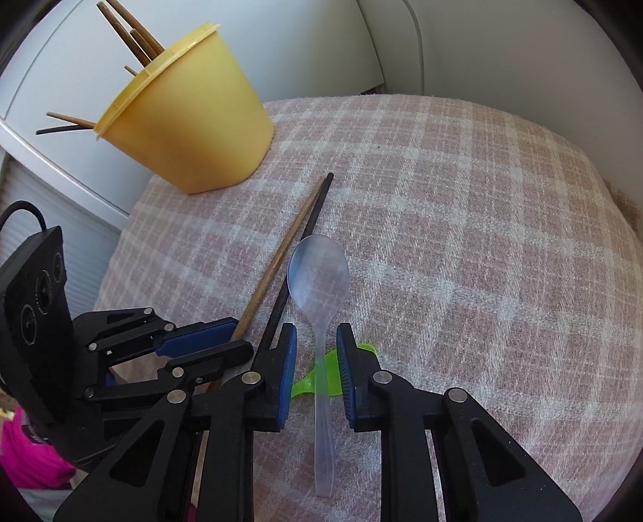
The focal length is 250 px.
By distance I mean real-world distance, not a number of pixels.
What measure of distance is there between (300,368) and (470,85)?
381mm

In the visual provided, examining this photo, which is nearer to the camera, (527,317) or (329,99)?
(527,317)

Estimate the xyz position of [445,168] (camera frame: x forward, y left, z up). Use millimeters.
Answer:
(146, -89, 68)

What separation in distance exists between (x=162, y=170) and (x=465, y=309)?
272 millimetres

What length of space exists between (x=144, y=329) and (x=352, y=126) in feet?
0.750

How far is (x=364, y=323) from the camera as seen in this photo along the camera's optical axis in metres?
0.132

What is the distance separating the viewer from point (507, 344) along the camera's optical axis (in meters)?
0.097

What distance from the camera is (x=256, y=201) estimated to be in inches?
7.80

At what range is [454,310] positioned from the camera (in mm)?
116

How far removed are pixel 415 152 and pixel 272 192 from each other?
0.118 meters

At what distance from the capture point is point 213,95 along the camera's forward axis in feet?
0.465

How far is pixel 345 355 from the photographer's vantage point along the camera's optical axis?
0.308 feet

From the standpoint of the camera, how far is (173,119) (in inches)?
5.30

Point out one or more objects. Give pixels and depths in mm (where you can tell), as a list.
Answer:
- green spoon (334, 379)
- clear spoon (317, 273)
- yellow container (188, 120): 141 mm

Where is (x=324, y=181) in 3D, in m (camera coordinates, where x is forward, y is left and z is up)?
(0.176, -0.005, 0.063)

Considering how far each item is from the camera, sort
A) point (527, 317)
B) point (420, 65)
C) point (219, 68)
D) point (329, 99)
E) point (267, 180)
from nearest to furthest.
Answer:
point (527, 317) → point (219, 68) → point (267, 180) → point (329, 99) → point (420, 65)

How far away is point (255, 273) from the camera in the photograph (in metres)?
0.171

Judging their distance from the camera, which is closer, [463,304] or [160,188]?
[463,304]
